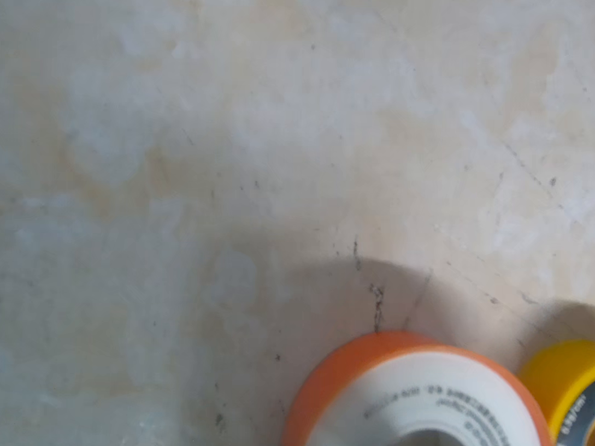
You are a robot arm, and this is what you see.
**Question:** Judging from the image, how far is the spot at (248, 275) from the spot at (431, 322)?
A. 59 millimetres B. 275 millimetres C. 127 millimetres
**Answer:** A. 59 millimetres

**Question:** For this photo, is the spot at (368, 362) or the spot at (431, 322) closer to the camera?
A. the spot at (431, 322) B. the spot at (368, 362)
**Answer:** B. the spot at (368, 362)

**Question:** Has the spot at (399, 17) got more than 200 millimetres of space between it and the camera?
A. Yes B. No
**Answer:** B. No

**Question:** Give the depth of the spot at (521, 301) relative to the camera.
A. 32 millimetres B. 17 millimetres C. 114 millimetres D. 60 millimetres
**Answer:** C. 114 millimetres

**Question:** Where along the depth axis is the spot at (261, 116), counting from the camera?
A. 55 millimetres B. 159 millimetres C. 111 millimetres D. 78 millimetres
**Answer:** C. 111 millimetres

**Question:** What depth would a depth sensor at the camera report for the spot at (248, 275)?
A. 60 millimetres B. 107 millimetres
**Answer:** B. 107 millimetres

